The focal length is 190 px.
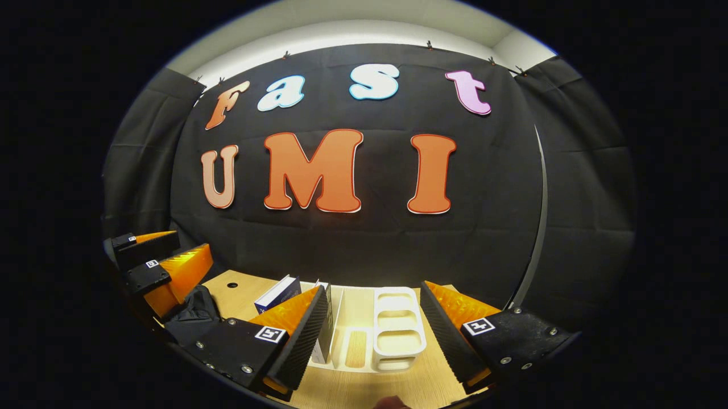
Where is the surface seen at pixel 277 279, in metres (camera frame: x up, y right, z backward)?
(-0.371, -0.408, -0.726)

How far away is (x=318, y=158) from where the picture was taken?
1.912ft

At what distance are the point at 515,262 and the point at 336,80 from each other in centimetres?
122.7

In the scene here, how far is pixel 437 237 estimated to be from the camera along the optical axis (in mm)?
636

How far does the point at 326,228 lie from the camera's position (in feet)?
2.110

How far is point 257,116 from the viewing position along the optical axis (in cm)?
56.5

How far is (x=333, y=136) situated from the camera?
566 millimetres

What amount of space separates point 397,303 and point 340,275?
35.3 cm

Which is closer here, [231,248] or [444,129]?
[444,129]

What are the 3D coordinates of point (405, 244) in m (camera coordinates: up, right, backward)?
(-0.145, 0.148, -0.644)

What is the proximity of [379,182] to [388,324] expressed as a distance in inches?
18.59

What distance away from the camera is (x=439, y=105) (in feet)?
1.755

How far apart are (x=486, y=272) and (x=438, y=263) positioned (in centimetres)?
28.5

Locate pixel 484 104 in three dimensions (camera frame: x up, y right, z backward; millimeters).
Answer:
(497, 500, -518)

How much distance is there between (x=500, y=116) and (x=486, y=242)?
0.624 m

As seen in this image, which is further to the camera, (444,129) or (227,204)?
(227,204)

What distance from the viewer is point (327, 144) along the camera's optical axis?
57.2 cm

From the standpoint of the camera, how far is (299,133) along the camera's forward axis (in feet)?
1.877

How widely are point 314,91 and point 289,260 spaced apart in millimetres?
773

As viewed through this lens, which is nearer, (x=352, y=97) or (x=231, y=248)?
(x=352, y=97)

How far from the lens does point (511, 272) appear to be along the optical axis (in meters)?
0.663
